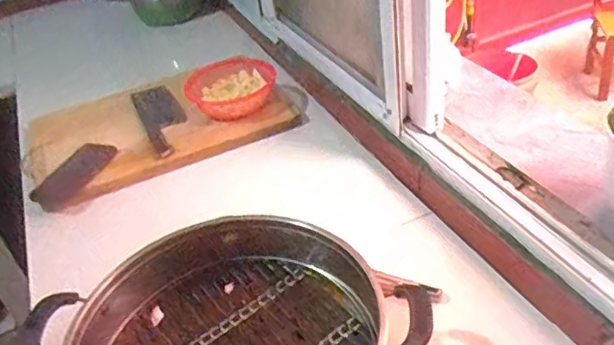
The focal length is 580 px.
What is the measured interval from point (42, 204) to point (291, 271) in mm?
483

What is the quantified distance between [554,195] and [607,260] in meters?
0.119

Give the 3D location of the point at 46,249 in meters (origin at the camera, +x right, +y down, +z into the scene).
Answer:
(-0.473, 0.141, 1.051)

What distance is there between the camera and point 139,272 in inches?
29.63

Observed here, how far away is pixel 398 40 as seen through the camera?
0.897 metres

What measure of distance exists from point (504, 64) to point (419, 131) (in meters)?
1.491

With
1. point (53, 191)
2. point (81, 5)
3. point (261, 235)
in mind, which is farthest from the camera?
point (81, 5)

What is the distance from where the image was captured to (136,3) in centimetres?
162.6

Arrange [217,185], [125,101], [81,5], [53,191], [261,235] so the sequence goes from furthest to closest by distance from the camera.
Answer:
1. [81,5]
2. [125,101]
3. [217,185]
4. [53,191]
5. [261,235]

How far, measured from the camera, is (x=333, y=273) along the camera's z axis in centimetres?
84.6

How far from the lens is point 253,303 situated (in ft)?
2.483

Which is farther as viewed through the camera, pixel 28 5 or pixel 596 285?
pixel 28 5

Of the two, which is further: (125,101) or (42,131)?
(125,101)

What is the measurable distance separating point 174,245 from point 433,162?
1.396 ft

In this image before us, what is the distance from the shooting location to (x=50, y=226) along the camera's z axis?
1.023m

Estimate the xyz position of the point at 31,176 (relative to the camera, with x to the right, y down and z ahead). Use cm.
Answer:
(-53.2, 0.8, 111.6)

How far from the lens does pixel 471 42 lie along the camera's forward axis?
2.563 m

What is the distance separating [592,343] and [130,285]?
0.564 m

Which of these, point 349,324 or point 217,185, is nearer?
point 349,324

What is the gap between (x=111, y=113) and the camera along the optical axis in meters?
1.262

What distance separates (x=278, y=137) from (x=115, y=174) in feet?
0.995

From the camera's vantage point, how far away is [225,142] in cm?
108.9

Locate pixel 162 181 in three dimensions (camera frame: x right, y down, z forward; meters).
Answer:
(-0.267, 0.017, 1.072)
